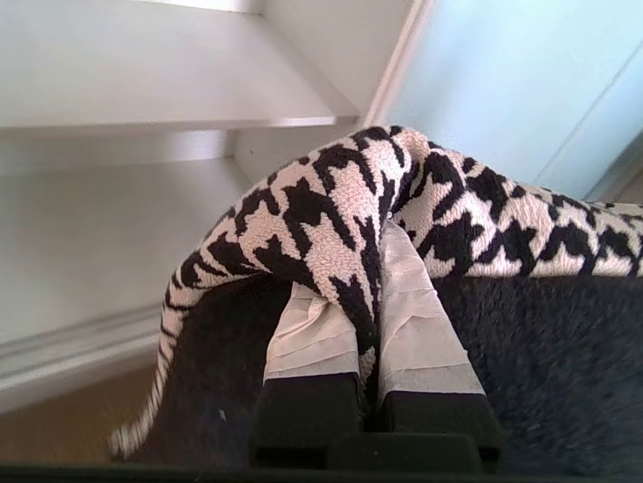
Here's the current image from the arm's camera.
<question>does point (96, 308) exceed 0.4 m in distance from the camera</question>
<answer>Yes</answer>
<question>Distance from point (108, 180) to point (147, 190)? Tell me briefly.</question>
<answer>approx 0.097 m</answer>
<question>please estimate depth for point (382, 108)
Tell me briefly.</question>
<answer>The camera is 0.674 m from point (382, 108).</answer>
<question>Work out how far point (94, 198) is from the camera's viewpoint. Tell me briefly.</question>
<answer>Somewhere near 1.076 m.</answer>
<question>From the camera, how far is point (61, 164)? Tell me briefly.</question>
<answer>The camera is 1.015 m from point (61, 164).</answer>
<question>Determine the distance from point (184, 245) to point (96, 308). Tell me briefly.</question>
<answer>Somewhere around 0.269 m.</answer>
